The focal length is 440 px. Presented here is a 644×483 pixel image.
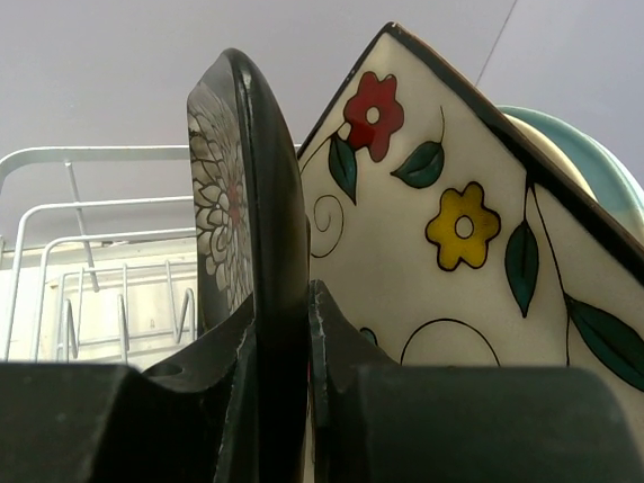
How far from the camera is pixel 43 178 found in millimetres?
340

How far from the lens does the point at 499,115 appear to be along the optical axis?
0.503 ft

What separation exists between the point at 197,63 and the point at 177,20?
0.03m

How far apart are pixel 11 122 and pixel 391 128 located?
10.56 inches

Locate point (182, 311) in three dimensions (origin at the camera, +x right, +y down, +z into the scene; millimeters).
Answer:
(-105, 53, 329)

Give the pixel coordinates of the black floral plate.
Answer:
(249, 189)

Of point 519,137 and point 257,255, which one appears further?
point 519,137

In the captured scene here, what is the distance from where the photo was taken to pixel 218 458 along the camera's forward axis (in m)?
0.06

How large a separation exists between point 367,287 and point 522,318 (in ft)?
0.25

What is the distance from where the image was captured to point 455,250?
170mm

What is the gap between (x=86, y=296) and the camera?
0.33 metres

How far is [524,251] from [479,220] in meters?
0.02

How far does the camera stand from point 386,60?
8.32 inches

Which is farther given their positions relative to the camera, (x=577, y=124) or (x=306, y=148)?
(x=577, y=124)

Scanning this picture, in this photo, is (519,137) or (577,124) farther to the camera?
(577,124)

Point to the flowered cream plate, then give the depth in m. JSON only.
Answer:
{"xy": [446, 236], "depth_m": 0.174}

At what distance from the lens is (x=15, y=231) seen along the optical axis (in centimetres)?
36.4

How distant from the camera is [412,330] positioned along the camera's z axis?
181 mm

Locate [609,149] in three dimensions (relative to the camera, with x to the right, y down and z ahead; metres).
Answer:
(0.198, -0.064, 0.305)

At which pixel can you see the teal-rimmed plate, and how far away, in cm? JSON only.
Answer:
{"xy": [598, 167], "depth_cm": 19.0}
